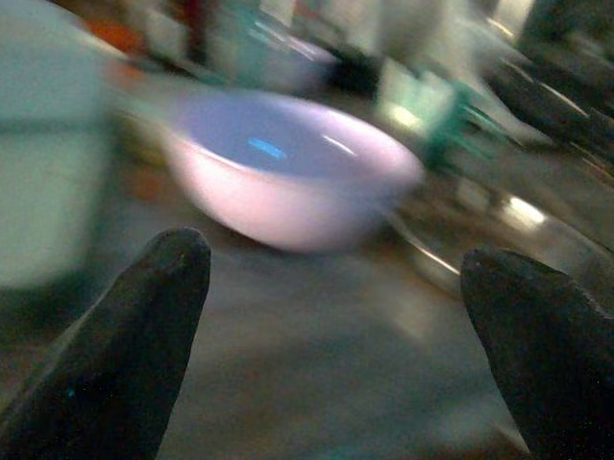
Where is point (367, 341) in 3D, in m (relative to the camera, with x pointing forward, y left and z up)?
(0.180, -0.028, -0.052)

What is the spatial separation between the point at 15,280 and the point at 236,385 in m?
0.09

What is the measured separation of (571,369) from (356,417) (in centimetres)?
10.2

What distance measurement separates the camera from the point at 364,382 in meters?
0.16

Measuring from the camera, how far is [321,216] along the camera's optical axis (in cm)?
19.5

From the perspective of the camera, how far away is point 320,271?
215 mm

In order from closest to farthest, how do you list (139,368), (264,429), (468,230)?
(139,368)
(264,429)
(468,230)

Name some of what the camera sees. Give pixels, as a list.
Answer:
- bowl (287, 167)

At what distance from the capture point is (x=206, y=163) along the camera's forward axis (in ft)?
0.62

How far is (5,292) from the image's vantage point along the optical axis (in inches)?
5.39

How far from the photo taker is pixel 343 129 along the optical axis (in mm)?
280

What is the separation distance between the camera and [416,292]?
8.58 inches

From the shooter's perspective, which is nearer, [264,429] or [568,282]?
[568,282]

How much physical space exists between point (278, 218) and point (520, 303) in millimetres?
137

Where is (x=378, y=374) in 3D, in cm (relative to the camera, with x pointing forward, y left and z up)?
(16.7, -3.0, -6.2)

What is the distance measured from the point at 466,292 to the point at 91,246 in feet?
0.49

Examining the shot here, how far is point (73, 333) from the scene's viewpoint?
0.06m

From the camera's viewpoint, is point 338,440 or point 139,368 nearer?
point 139,368
